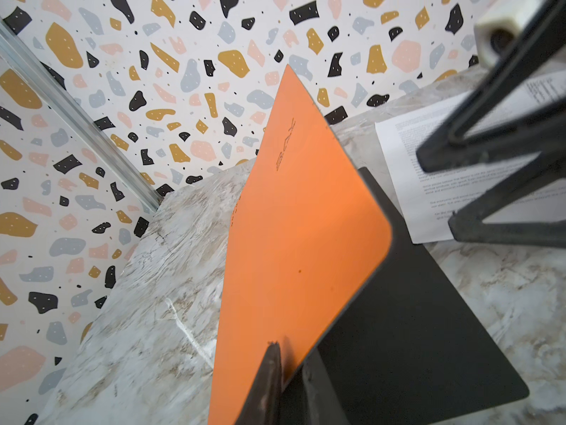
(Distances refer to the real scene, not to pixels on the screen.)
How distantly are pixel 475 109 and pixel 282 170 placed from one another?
0.102 metres

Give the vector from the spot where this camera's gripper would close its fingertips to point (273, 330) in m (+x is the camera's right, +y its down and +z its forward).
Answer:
(-0.008, -0.001, 0.022)

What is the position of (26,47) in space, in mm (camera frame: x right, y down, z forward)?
(-491, -296, 490)

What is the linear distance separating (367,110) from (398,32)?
0.141 metres

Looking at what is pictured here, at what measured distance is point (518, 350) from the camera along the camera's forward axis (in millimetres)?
163

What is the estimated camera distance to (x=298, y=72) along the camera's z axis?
0.516 m

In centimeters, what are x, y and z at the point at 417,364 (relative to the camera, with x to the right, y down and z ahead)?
(10.9, 11.5, 18.2)

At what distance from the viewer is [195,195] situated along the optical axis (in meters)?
0.586

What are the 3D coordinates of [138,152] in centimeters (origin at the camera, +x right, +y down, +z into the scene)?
(-36.3, -13.9, 62.0)

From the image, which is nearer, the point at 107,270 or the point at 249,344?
the point at 249,344

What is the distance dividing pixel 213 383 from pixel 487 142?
27.7 centimetres

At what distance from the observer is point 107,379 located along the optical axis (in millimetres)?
307

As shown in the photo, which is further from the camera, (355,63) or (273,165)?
(355,63)

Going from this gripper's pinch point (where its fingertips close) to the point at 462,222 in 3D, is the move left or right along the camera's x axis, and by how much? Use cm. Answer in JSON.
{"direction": "right", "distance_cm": 9.9}

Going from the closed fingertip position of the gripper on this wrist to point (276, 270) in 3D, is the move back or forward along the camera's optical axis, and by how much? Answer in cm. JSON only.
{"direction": "forward", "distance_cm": 3.8}

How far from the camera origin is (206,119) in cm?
57.3

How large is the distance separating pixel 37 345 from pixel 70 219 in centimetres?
21.6

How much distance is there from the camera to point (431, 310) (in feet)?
0.671

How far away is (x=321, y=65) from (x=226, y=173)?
0.311 metres

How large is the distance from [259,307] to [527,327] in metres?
0.206

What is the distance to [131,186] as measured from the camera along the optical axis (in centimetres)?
64.2

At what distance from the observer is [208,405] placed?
0.238 metres

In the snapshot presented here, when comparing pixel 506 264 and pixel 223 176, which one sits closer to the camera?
pixel 506 264

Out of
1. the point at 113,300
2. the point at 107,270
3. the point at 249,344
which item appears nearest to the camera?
the point at 249,344

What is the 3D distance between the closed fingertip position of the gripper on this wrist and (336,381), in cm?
14.0

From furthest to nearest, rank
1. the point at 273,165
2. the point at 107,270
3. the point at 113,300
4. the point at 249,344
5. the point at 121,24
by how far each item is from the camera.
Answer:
the point at 107,270 → the point at 121,24 → the point at 113,300 → the point at 273,165 → the point at 249,344

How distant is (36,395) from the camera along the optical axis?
0.363 m
